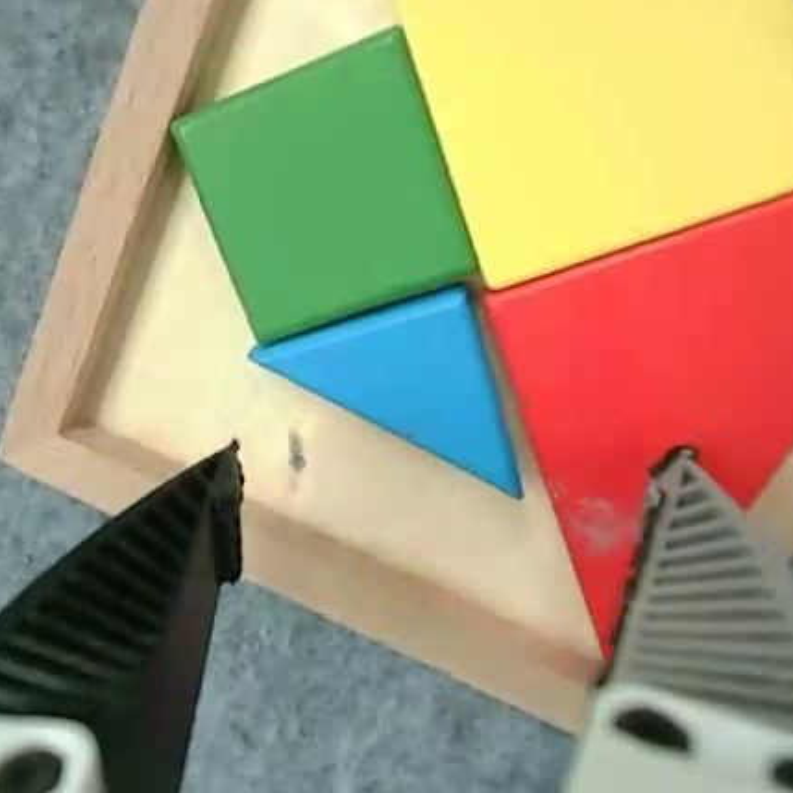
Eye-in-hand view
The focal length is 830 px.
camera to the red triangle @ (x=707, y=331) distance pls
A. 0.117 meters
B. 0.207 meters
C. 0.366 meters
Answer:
A.
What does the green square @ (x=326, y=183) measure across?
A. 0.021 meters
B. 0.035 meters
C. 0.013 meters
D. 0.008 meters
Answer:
B.
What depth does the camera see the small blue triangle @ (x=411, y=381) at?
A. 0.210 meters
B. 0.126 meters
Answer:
B.
